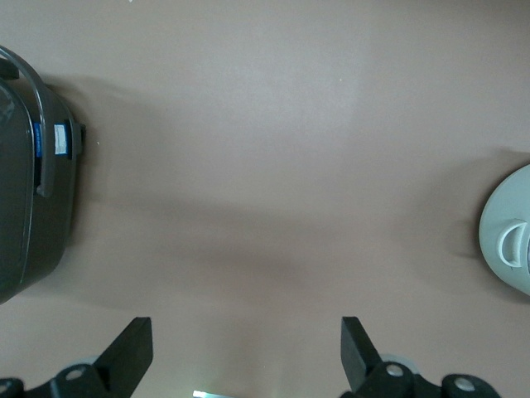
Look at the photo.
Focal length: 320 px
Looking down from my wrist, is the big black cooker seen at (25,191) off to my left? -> yes
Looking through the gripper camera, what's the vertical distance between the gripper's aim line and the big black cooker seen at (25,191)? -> up: 0.054 m
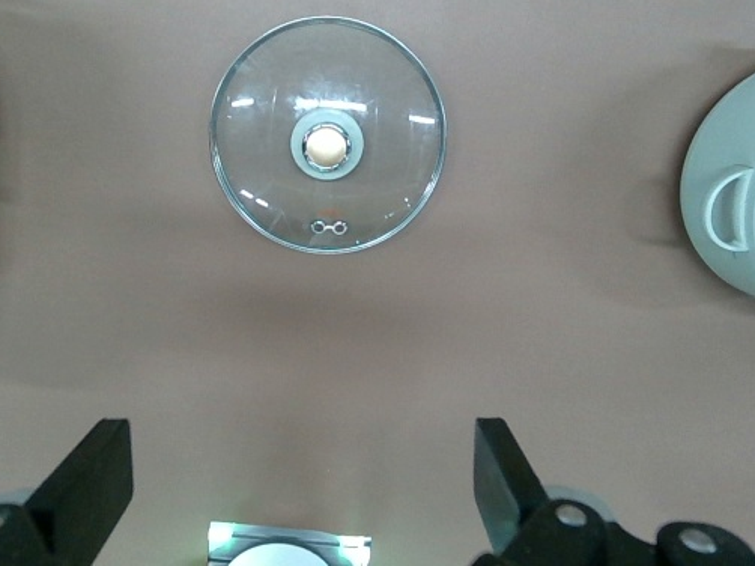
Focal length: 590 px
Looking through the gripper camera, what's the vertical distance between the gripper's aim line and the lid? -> up: 0.099 m
